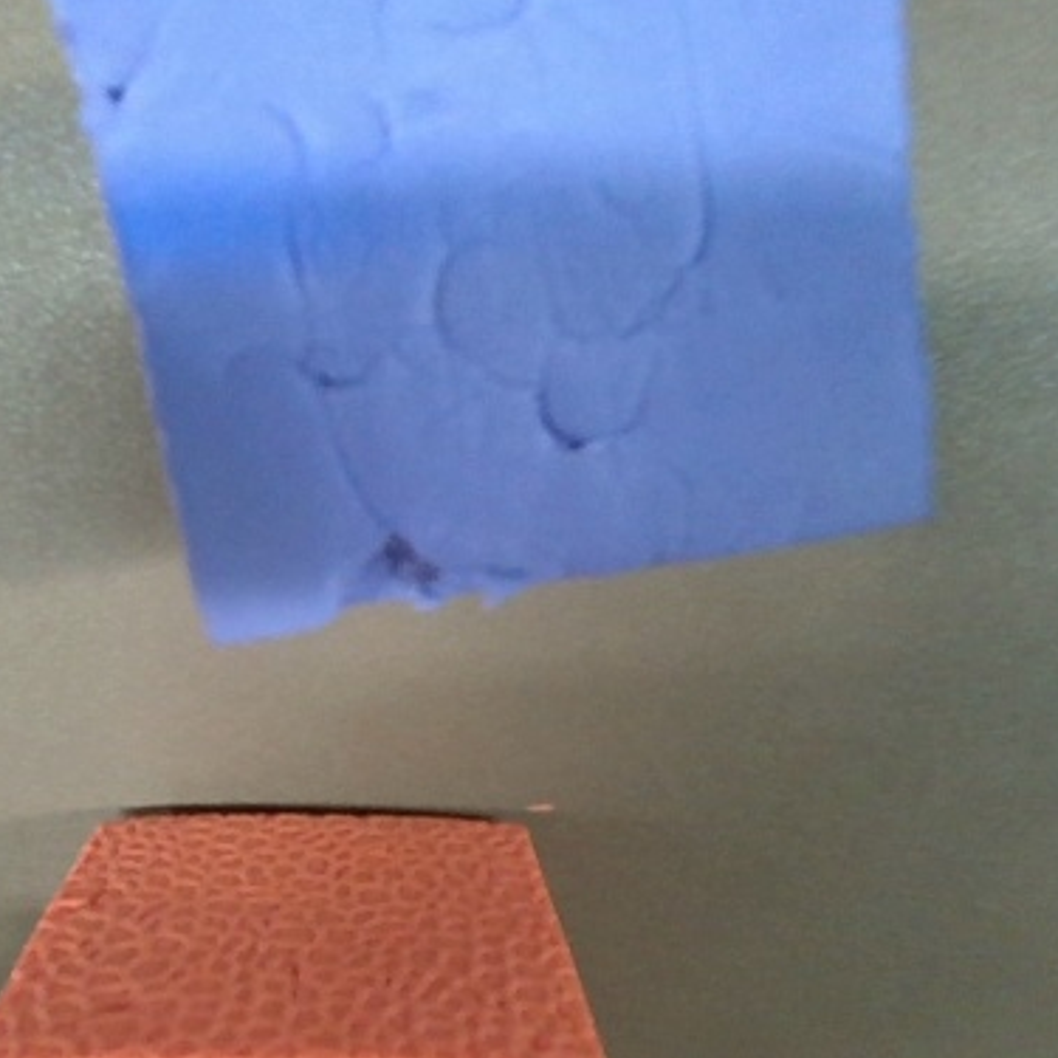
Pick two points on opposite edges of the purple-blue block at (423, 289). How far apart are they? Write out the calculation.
Real size ≈ 6.0 cm
Endpoints: (137, 308), (914, 258)
Size in the image = √((914 − 137)² + (308 − 258)²) = 779 px
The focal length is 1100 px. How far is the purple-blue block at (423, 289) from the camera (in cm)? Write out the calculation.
Distance = focal length × real size / size in the image = 1100 × 6.0 / 779 = 8.5 cm
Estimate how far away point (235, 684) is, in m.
0.154
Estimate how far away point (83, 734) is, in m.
0.156
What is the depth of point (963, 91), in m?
0.133
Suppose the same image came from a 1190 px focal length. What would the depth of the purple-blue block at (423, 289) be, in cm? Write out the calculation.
Distance = focal length × real size / size in the image = 1190 × 6.0 / 779 = 9.2 cm
